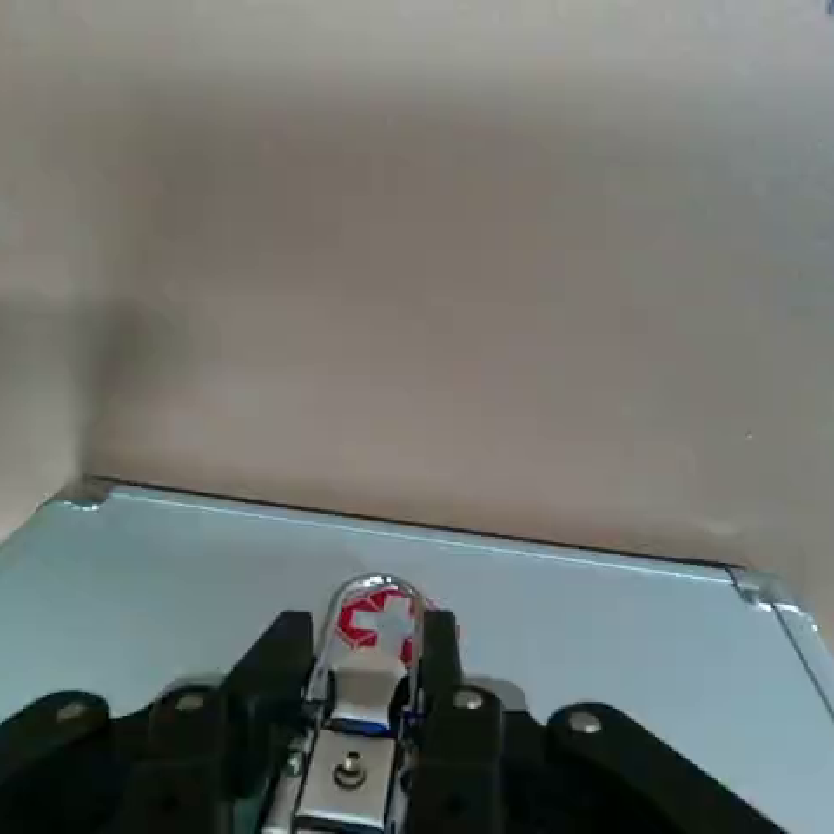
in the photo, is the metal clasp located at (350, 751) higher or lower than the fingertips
Lower.
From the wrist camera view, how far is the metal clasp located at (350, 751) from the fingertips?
~2.6 centimetres.
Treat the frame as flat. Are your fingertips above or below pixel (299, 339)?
Below.
